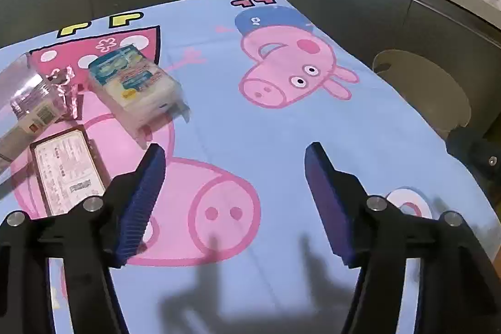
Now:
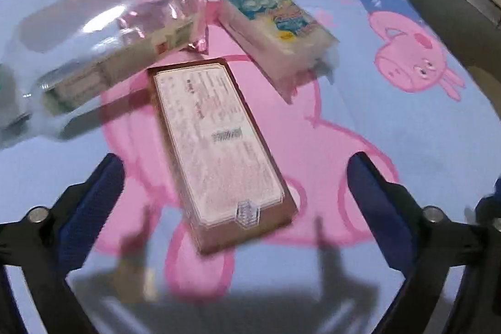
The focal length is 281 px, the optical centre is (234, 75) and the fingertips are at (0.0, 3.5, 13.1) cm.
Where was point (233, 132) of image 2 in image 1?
[84, 183]
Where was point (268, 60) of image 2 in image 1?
[122, 116]
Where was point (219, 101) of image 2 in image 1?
[76, 161]
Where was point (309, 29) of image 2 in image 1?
[152, 81]
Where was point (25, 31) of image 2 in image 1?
out of view
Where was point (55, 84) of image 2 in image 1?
out of view
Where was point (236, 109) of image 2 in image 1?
[88, 165]
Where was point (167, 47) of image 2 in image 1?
[38, 126]
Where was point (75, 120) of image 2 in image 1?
out of view
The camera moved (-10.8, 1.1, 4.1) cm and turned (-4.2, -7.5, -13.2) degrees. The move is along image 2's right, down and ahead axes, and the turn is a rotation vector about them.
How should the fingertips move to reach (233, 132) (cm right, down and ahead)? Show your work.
Same point in image 1: (84, 183)
Lens distortion: too large to triangulate
Depth by eye ≈ 16.7 cm
Right of the camera = (x − centre x) × depth ÷ focal length = (233 − 234) × 16.7 ÷ 281 = -0.1 cm
Down from the camera = (y − centre y) × depth ÷ focal length = (132 − 75) × 16.7 ÷ 281 = 3.4 cm
From the fingertips = (right, down, depth) − fingertips = (-0.1, 3.4, 16.7) − (0.0, 3.5, 13.1) = (-0.1, -0.1, 3.6) cm
Between the fingers? no
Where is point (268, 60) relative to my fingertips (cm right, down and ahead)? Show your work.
Same point in image 1: (122, 116)
Lens distortion: too large to triangulate
Depth by eye ≈ 22.7 cm
Right of the camera = (x − centre x) × depth ÷ focal length = (268 − 234) × 22.7 ÷ 281 = 2.7 cm
Down from the camera = (y − centre y) × depth ÷ focal length = (60 − 75) × 22.7 ÷ 281 = -1.2 cm
From the fingertips = (right, down, depth) − fingertips = (2.7, -1.2, 22.7) − (0.0, 3.5, 13.1) = (2.7, -4.7, 9.6) cm
Between the fingers? no
